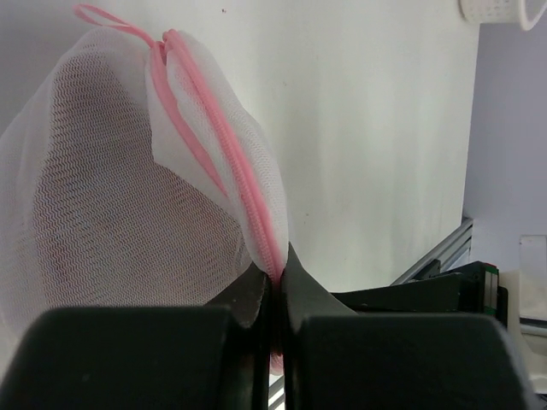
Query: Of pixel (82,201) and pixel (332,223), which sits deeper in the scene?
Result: Pixel (332,223)
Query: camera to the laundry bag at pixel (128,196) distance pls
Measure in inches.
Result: 6.6in
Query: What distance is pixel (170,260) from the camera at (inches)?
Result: 6.6in
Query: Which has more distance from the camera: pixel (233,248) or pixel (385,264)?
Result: Pixel (385,264)
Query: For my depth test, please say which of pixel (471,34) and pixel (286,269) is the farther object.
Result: Pixel (471,34)
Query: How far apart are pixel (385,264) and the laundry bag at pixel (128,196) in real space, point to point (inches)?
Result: 16.0in
